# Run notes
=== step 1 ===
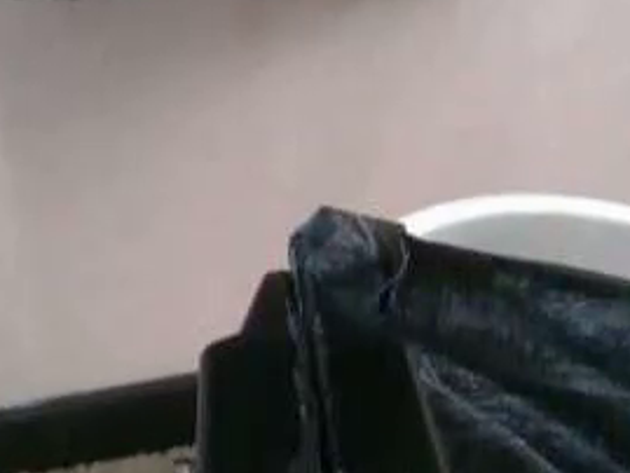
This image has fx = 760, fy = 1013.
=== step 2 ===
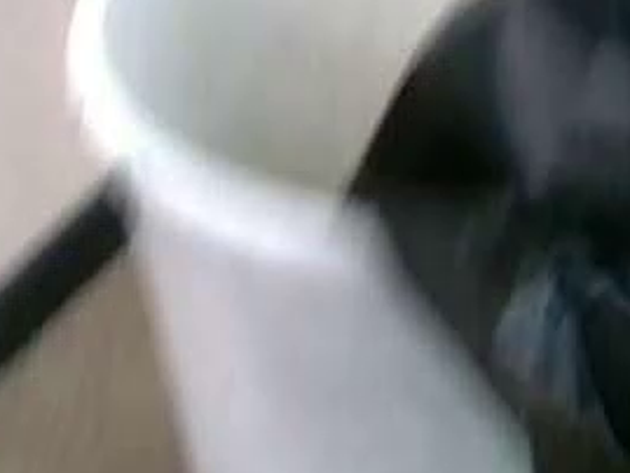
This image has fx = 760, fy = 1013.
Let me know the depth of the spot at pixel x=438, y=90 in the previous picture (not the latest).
0.564 metres.
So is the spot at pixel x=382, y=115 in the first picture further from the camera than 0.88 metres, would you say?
No.
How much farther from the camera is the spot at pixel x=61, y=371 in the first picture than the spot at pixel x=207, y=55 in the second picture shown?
0.166 metres.
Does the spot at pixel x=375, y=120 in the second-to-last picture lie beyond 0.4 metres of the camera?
Yes.
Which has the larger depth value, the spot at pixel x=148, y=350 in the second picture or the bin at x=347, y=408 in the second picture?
The spot at pixel x=148, y=350 in the second picture.
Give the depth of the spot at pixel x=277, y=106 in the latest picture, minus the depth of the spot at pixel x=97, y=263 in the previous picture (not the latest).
-0.103 metres.
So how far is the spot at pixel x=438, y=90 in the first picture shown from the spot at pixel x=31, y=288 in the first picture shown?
0.306 metres.
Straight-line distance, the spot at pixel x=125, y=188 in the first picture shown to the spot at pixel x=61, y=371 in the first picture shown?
0.121 metres.
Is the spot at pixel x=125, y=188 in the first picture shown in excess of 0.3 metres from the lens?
Yes.
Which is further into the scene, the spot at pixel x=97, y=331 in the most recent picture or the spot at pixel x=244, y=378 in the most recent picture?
The spot at pixel x=97, y=331 in the most recent picture.
